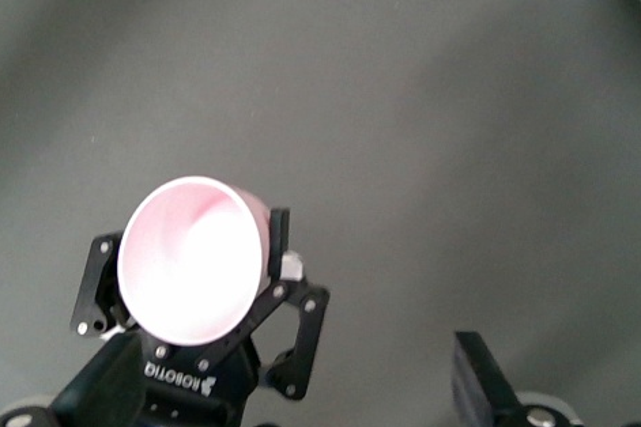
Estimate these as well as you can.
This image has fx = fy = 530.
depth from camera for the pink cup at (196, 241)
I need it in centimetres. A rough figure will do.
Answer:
30 centimetres
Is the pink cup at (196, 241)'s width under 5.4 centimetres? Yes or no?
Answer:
no
